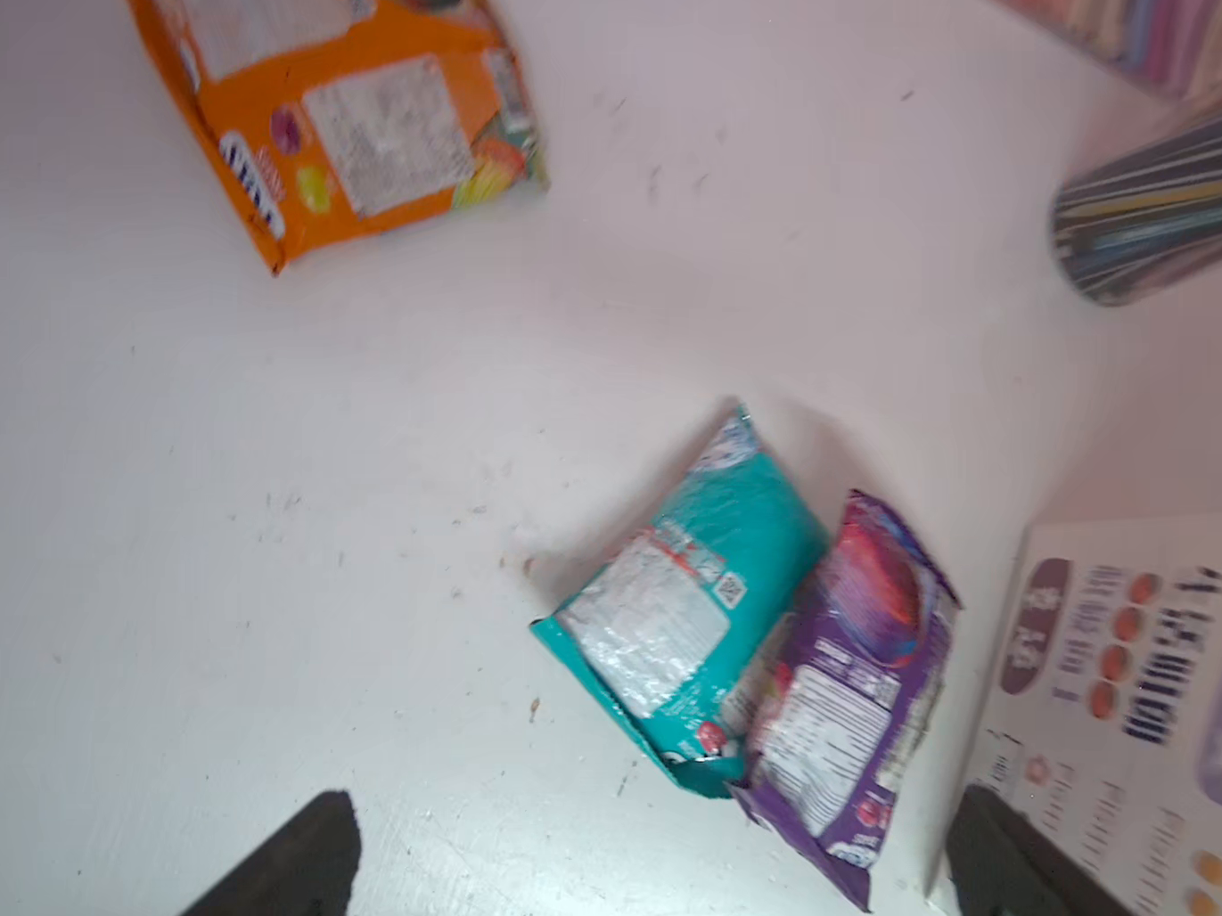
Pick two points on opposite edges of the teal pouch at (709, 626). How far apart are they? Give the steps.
Real size ~ 13.2 cm
Opposite edges: (617, 723), (813, 517)
Size in the image = sqrt((813 - 617)**2 + (723 - 517)**2) = 284 px
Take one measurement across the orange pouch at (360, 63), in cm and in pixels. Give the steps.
Real size ~ 14.1 cm
Opposite edges: (187, 121), (494, 20)
Size in the image = sqrt((494 - 187)**2 + (121 - 20)**2) = 323 px
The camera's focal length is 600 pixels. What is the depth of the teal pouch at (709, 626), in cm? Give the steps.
Distance from the camera = focal length * real size / size in the image = 600 * 13.2 / 284 = 27.9 cm
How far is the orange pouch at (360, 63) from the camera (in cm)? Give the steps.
Distance from the camera = focal length * real size / size in the image = 600 * 14.1 / 323 = 26.2 cm
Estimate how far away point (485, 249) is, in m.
0.300
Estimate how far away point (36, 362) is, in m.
0.256
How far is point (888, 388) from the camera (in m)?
0.344
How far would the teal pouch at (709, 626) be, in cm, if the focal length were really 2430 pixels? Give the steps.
Distance from the camera = focal length * real size / size in the image = 2430 * 13.2 / 284 = 112.9 cm
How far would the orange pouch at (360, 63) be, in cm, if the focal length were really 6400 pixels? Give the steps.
Distance from the camera = focal length * real size / size in the image = 6400 * 14.1 / 323 = 279.4 cm
